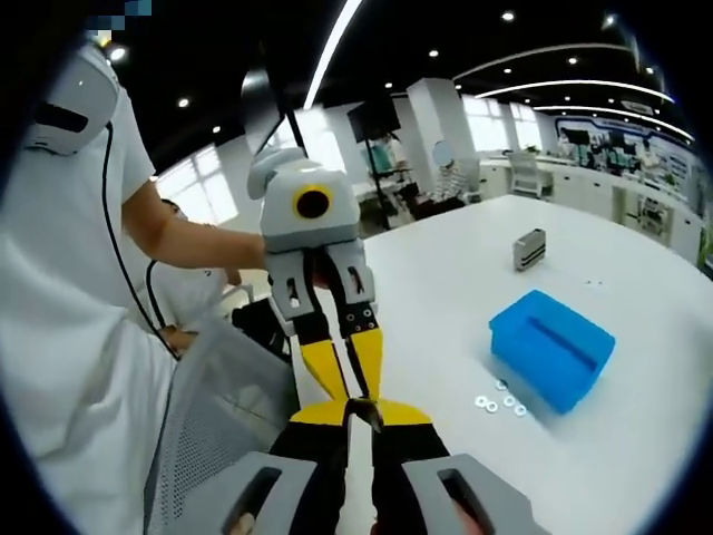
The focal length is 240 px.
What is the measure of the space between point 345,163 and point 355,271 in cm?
435.9

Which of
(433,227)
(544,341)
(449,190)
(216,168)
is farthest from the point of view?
(216,168)

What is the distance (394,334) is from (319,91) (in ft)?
14.428

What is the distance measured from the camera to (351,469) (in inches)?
7.93

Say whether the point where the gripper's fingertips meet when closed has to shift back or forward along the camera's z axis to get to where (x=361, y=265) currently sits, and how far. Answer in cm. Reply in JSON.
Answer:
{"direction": "forward", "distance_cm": 5.1}

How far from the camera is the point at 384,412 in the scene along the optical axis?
8.8 centimetres

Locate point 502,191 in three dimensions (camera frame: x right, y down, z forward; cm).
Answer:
(188.8, -124.0, 249.6)

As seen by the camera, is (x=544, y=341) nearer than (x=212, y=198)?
Yes

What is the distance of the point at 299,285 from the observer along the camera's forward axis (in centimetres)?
16.2

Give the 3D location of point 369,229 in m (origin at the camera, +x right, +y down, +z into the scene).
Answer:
(0.122, -0.677, 2.769)

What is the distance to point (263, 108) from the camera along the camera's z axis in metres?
0.564

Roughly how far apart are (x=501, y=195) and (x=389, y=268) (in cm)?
290.2

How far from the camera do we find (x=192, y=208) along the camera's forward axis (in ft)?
10.699

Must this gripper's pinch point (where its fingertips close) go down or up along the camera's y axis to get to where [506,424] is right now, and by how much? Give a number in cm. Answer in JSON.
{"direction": "down", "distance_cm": 9.4}

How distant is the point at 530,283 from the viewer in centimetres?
38.0

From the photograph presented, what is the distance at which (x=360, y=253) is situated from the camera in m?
0.183

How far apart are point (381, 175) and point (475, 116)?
4.505m

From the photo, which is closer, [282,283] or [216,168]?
[282,283]

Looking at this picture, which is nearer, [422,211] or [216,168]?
[422,211]

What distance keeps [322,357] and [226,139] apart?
176.70 inches

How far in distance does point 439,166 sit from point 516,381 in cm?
220.8

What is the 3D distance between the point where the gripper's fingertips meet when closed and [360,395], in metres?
0.189

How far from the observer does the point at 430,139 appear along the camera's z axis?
11.219 feet

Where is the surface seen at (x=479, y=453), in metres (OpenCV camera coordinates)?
(0.127, 0.176, 0.177)

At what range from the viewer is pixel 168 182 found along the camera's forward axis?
113.24 inches

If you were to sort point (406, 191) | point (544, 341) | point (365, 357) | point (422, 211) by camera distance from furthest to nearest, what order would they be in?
1. point (406, 191)
2. point (422, 211)
3. point (544, 341)
4. point (365, 357)

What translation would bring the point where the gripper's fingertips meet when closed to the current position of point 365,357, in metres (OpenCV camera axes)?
(0.000, -0.019, 0.012)
